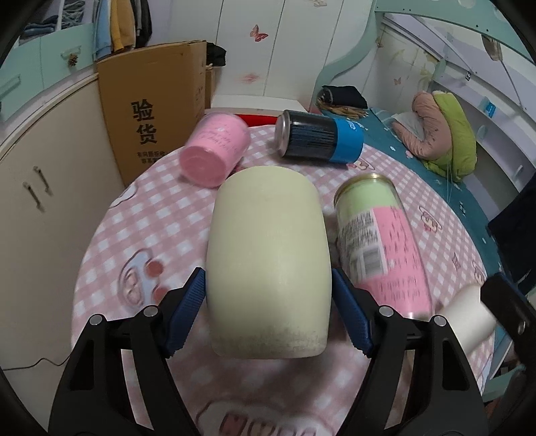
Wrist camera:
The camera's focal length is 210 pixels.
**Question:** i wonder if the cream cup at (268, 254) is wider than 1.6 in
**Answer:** Yep

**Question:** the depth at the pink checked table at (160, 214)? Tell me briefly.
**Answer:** Somewhere near 7.2 in.

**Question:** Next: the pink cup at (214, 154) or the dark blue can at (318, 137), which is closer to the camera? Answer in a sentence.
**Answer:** The closer one is the pink cup.

